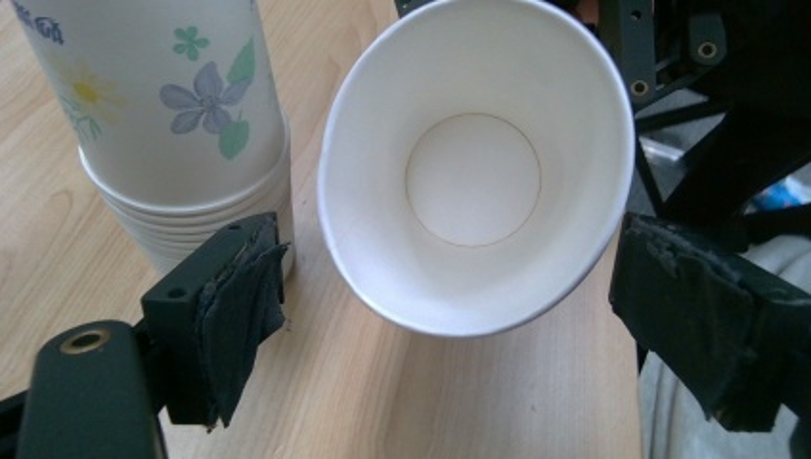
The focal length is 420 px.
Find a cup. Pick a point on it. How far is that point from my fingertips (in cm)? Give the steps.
Where the fingertips would meet: at (442, 237), depth ~ 11.2 cm
Cup: at (477, 165), depth ~ 14.2 cm
Ahead = object depth - fingertip depth = 14.2 - 11.2 = 3.0 cm
Right of the fingertips ~ 1.5 cm
Down from the fingertips ~ -2.4 cm
Straight-line distance = sqrt(ahead**2 + right**2 + down**2) = sqrt(3.0**2 + 1.5**2 + (-2.4)**2) = 4.1 cm
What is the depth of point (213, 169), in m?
0.132
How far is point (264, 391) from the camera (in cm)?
20.1
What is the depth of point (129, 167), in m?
0.125
